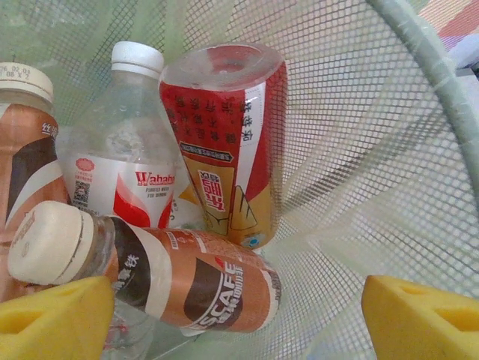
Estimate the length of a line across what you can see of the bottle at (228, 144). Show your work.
Real size ≈ 6.6 cm
Edges: (177, 142), (283, 147)
Size in the image = √((283 - 177)² + (147 - 142)²) = 106 px
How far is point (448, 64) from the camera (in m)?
0.122
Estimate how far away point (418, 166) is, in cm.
13.1
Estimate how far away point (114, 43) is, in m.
0.190
